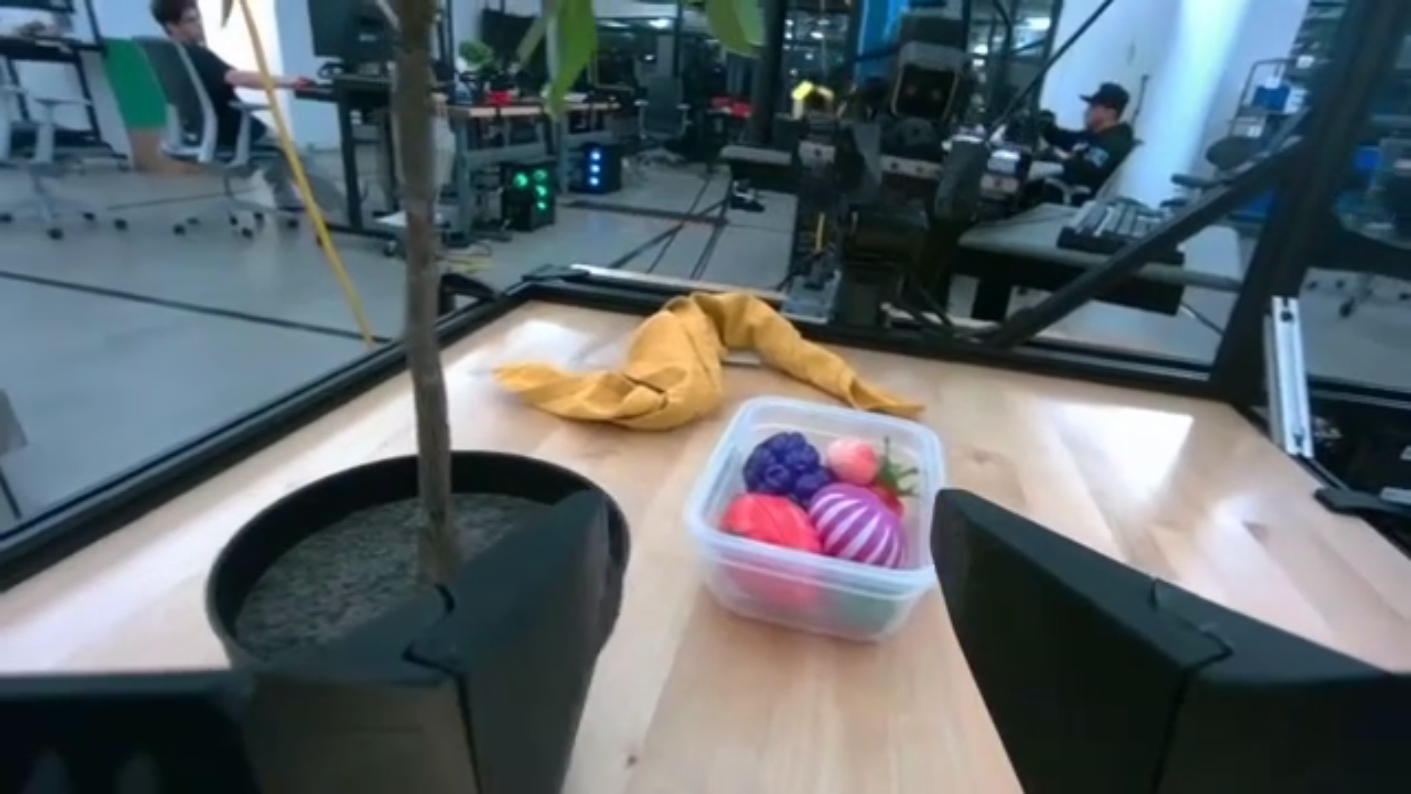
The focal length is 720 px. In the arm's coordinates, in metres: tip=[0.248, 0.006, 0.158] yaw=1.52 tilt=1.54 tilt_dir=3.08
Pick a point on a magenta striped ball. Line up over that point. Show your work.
Magenta striped ball: pixel (854, 521)
Spot straight below the gripper: below the image
Offset right in the image ≈ 0.071 m
Offset up in the image ≈ 0.210 m
Image right, in the arm's axes = (cos(yaw), sin(yaw)) = (cos(1.52), sin(1.52)) = (0.051, 0.999)
Image up, in the arm's axes = (-sin(yaw), cos(yaw)) = (-0.999, 0.051)
Move = offset right × image right + offset up × image up = 0.071 × (0.051, 0.999) + 0.210 × (-0.999, 0.051) = (-0.206, 0.082) m
New position = tip + move = (0.248, 0.006) + (-0.206, 0.082) = (0.042, 0.088) m
Distance to move = √((-0.206)² + 0.082²) = 0.222 m
Lined up before the move (within 0.02 m)? 0.222 ≥ 0.02, so no
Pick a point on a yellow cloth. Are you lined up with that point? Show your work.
Yellow cloth: pixel (664, 393)
Spot straight below the gripper: below the image
Offset right in the image ≈ -0.033 m
Offset up in the image ≈ 0.415 m
Image right, in the arm's axes = (cos(yaw), sin(yaw)) = (cos(1.52), sin(1.52)) = (0.051, 0.999)
Image up, in the arm's axes = (-sin(yaw), cos(yaw)) = (-0.999, 0.051)
Move = offset right × image right + offset up × image up = -0.033 × (0.051, 0.999) + 0.415 × (-0.999, 0.051) = (-0.416, -0.012) m
New position = tip + move = (0.248, 0.006) + (-0.416, -0.012) = (-0.168, -0.006) m
Distance to move = √((-0.416)² + (-0.012)²) = 0.416 m
Lined up (within 0.02 m)? 0.416 ≥ 0.02, so no
